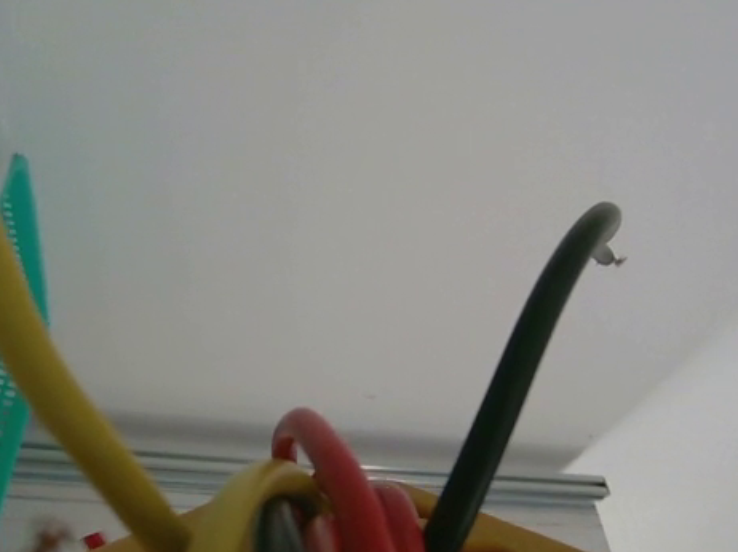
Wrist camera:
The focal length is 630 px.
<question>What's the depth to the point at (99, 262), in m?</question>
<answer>around 0.652 m</answer>
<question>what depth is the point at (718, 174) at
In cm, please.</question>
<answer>around 66.9 cm</answer>
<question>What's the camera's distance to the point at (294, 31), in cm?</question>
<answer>around 50.2 cm</answer>
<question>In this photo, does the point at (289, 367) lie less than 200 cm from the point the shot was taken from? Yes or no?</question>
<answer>yes</answer>
